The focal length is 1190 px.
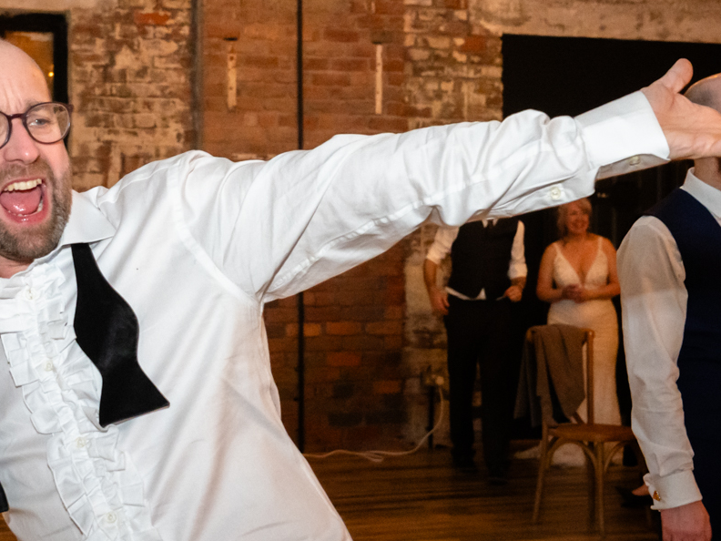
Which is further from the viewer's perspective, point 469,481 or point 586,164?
point 469,481

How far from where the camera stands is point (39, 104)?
1.48 metres

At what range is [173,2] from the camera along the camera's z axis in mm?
7861

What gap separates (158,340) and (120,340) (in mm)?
46

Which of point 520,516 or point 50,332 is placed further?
point 520,516

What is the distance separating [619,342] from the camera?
24.7 feet

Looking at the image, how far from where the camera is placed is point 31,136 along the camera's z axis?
57.5 inches

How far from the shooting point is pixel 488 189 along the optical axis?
1240mm

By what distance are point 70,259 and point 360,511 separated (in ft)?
15.9

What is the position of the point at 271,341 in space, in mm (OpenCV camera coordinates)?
(-578, 459, 7662)

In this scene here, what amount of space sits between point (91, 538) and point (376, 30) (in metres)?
6.99

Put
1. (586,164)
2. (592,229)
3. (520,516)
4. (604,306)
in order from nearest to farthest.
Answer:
(586,164) → (520,516) → (604,306) → (592,229)

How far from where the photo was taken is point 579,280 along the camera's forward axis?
7118 millimetres

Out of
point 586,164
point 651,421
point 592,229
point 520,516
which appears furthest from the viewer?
point 592,229

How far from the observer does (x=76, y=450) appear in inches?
52.6

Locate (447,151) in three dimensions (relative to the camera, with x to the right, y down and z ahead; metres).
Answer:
(0.09, -0.12, 1.25)

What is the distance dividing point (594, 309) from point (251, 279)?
604 cm

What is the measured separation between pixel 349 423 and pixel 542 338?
6.51ft

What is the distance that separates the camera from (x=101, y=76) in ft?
25.2

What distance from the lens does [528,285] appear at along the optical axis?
859cm

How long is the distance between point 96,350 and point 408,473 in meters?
6.04

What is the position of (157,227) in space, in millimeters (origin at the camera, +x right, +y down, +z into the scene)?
(-240, -50, 1394)

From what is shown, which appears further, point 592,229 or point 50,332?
point 592,229
